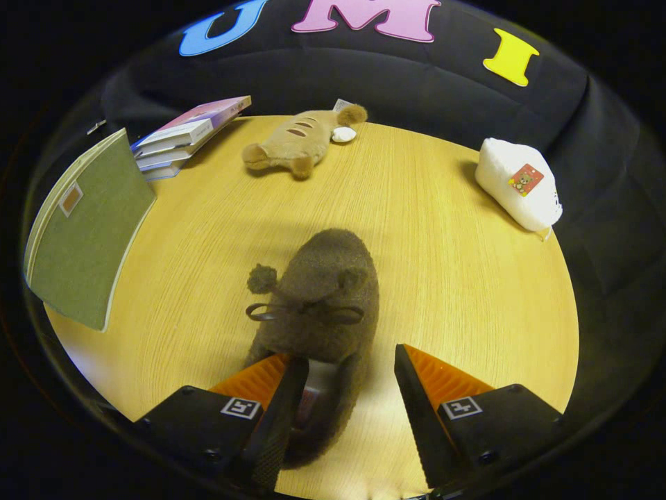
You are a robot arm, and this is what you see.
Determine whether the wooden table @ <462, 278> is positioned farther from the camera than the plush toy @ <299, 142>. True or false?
False.
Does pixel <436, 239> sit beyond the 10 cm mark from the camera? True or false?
True.
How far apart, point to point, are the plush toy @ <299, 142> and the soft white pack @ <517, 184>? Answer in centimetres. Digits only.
32.7
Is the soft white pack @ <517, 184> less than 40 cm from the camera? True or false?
True.
